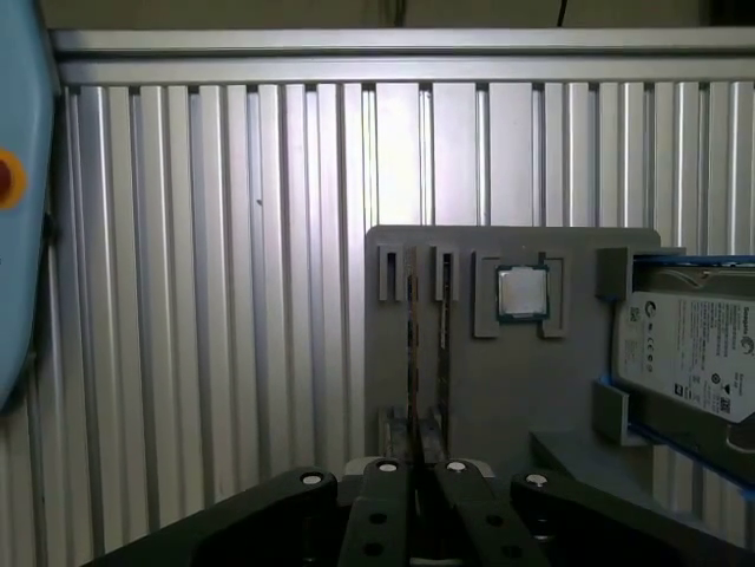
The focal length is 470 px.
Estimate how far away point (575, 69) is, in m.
0.321
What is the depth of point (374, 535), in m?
0.084
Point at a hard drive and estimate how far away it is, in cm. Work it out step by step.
Location: (685, 325)
Edges: (683, 256), (683, 449)
Apparent size = 449 - 256 = 193 px
Actual size ≈ 10.5 cm
Depth = focal length · actual size / apparent size = 470 · 10.5 / 193 = 25.6 cm
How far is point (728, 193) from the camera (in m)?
0.328
